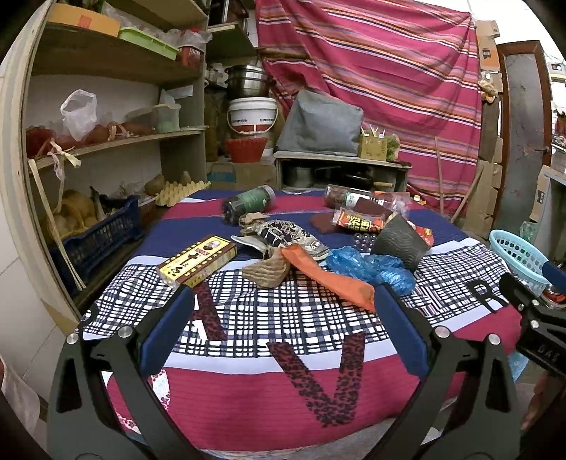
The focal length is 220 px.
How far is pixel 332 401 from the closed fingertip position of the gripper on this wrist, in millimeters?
118

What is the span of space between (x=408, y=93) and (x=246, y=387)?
1780 millimetres

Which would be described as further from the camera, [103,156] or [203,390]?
[103,156]

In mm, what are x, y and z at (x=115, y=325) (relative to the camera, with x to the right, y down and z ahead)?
(-201, 120, 183)

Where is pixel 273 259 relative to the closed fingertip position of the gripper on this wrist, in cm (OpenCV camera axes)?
(-1.1, 0.5, 12.5)

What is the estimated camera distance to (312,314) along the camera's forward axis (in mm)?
231

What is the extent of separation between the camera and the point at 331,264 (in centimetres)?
29.8

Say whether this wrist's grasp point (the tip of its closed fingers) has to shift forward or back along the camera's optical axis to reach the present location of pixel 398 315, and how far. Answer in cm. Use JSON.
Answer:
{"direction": "back", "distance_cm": 5.2}

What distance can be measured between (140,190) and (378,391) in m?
1.001

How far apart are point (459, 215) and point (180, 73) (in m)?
2.252

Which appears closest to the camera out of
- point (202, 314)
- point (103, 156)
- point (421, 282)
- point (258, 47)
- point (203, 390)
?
point (203, 390)

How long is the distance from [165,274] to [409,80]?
5.777 feet

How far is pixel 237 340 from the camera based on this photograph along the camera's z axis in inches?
7.77

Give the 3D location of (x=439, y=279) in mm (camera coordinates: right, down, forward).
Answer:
(240, 83, 265)

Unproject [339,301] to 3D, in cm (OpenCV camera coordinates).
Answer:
(6.8, 9.2, 24.7)

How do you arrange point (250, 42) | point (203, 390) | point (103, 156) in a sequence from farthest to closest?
point (250, 42) → point (103, 156) → point (203, 390)

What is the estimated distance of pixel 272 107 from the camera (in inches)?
46.46

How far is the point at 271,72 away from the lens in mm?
1234

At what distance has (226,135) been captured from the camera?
1.236 meters

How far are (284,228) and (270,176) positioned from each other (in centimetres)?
69.5

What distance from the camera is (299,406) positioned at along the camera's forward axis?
0.430 ft

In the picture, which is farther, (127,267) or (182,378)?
(127,267)

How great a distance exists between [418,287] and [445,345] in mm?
248

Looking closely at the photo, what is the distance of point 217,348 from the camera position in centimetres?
18.7

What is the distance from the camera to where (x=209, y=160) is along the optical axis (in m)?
1.072

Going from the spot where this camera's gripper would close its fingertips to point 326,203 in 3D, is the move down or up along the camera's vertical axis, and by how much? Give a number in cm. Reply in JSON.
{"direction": "up", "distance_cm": 8.9}

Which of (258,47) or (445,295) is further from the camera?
(258,47)
